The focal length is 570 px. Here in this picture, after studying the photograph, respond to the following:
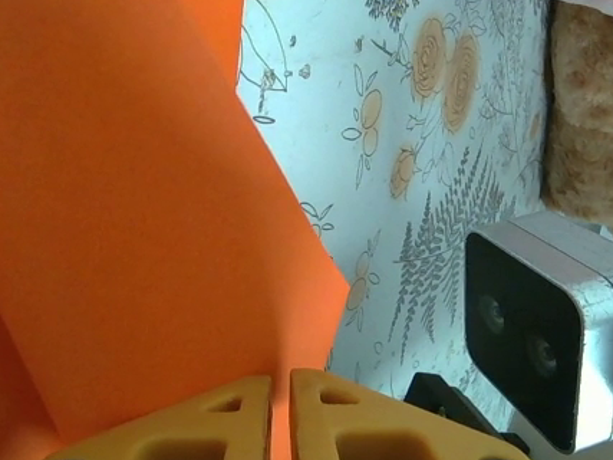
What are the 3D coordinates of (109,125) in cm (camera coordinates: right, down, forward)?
(-2.4, -1.3, 6.6)

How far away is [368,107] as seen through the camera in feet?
0.527

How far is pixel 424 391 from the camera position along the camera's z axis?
18.1 cm

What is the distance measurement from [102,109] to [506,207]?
331 mm

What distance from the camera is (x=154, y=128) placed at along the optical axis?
0.227ft

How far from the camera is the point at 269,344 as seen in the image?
0.294ft

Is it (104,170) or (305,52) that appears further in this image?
(305,52)

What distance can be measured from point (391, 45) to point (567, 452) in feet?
0.370

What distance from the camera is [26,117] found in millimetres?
62

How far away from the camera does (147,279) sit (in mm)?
75

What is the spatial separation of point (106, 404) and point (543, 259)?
0.318ft

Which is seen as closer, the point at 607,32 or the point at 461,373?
the point at 607,32

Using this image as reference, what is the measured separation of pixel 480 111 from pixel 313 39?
0.499ft

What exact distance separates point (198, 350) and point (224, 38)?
0.053 metres

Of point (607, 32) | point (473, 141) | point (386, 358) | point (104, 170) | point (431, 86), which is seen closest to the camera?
point (104, 170)

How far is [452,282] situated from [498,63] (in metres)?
0.109

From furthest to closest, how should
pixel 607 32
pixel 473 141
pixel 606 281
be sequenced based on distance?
pixel 607 32
pixel 473 141
pixel 606 281

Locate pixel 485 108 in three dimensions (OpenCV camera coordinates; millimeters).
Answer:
(84, -57, 267)

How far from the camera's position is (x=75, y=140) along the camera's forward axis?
65 millimetres

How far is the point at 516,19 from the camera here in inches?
10.73

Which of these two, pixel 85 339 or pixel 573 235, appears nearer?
pixel 85 339

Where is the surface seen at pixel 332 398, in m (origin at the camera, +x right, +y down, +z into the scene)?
(0.004, 0.024, 0.084)

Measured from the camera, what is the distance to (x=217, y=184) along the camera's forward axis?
0.076m
